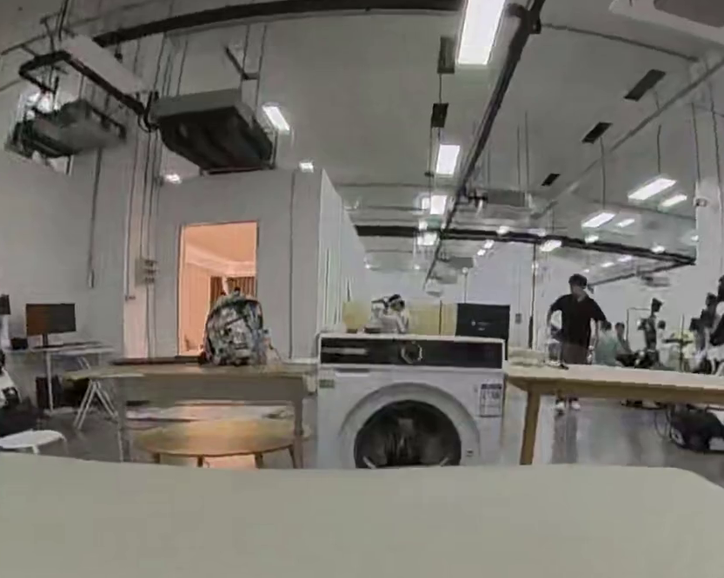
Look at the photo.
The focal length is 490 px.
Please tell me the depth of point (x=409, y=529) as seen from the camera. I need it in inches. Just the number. 25.8
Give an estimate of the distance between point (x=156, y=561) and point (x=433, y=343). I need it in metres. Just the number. 1.124
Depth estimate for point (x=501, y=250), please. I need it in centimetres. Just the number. 845.8
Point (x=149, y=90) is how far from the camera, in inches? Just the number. 234.6
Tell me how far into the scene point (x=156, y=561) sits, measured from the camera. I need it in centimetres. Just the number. 53.7
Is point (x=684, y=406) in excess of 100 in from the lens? Yes
